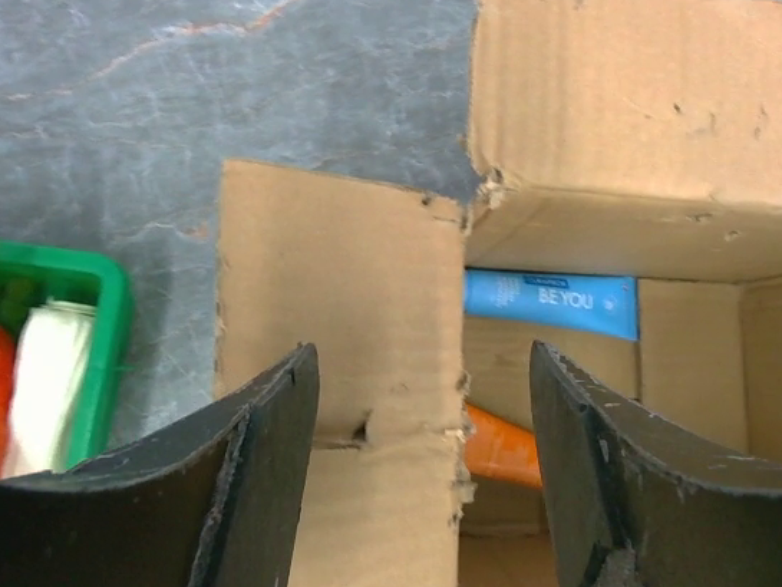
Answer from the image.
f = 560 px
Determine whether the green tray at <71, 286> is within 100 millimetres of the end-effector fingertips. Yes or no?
No

